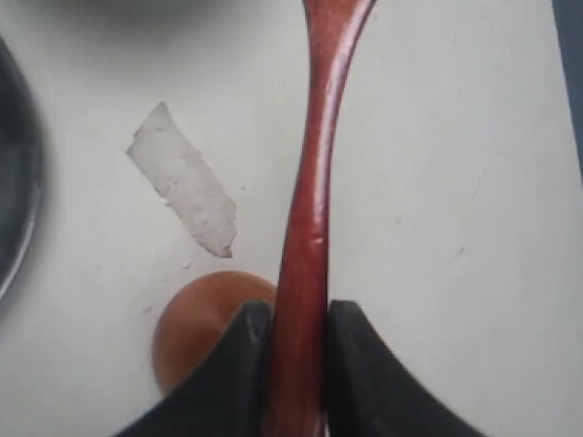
What distance separates the surface at (559, 433) from the camera?
Approximately 58.8 centimetres

In the actual world, the surface at (100, 111) is how far from the surface at (468, 164)?
Approximately 27.7 centimetres

Let me know the depth of the surface at (505, 436).
Approximately 51.7 centimetres

Which of the surface at (468, 164) or the surface at (62, 339) is the shorter distance from the camera?
The surface at (62, 339)

Relative to the camera, is the surface at (512, 210) nearer than the surface at (100, 111)? Return a boolean.
False

The surface at (505, 436) is how far from the surface at (433, 176)?
Approximately 30.1 centimetres

What's the spatial distance between the surface at (62, 339) and the surface at (512, 210)?
Approximately 36.5 centimetres

Give me the range from the camera to the surface at (433, 176).
Approximately 38.0 centimetres

